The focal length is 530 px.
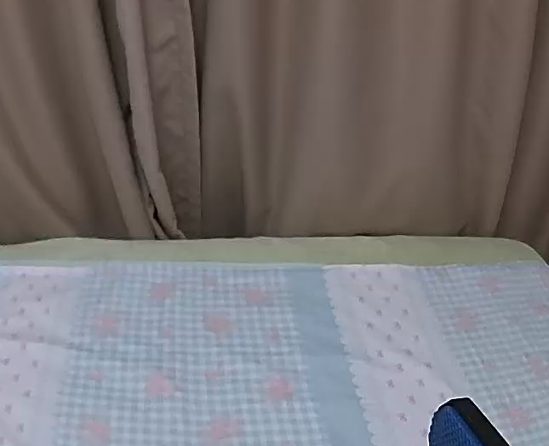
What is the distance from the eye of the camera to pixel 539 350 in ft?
2.69

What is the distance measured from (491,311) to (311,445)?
1.503 feet

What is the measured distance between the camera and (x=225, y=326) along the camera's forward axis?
2.689 feet

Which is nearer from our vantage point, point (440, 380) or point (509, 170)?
point (440, 380)

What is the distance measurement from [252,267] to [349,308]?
0.20m

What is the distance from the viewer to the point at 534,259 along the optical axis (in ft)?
3.52

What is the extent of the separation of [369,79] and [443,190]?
0.896 ft

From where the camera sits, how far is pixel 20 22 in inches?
31.28

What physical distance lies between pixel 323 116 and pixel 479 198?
390mm

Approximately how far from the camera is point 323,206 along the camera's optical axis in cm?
101.7

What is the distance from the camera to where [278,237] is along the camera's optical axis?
106.7 cm

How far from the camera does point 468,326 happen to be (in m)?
0.86

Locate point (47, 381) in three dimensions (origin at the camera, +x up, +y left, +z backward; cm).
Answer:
(-22.7, 32.5, -68.5)

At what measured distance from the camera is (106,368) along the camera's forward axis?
2.374 feet

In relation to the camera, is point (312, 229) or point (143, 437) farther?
point (312, 229)

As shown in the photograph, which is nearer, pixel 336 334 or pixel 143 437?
pixel 143 437

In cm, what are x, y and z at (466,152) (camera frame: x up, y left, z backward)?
(14.5, -38.7, -101.2)

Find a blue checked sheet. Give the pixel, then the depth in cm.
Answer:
(213, 358), 76.1 cm
